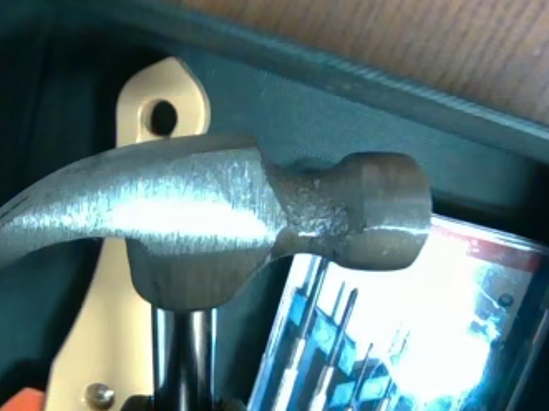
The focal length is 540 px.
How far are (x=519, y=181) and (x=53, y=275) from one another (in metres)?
0.144

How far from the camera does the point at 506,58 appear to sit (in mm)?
164

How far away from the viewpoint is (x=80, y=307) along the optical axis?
169 mm

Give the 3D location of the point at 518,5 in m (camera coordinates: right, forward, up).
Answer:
(0.065, 0.162, 0.054)

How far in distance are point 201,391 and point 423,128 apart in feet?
0.357

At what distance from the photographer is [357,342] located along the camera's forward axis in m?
0.168

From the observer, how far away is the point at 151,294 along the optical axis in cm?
7.7

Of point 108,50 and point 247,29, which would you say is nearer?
point 247,29

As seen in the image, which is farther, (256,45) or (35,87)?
(35,87)

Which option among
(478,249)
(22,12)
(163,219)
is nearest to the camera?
(163,219)

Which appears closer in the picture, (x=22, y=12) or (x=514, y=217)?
(x=22, y=12)

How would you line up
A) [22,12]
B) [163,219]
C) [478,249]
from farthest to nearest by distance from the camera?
[478,249], [22,12], [163,219]

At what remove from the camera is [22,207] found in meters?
0.069

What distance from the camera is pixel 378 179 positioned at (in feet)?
0.255

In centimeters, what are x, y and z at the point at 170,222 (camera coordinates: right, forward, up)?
(-1.4, 7.3, -0.2)

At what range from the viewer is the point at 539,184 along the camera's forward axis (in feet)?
0.545

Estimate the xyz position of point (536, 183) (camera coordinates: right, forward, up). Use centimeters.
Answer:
(7.3, 16.6, 0.6)

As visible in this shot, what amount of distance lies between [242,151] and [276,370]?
0.112m

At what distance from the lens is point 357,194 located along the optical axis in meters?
0.077

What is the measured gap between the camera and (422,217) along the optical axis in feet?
0.259

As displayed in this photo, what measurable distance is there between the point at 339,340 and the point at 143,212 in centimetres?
11.1

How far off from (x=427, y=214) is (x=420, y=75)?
0.095 meters

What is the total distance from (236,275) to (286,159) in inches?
3.62
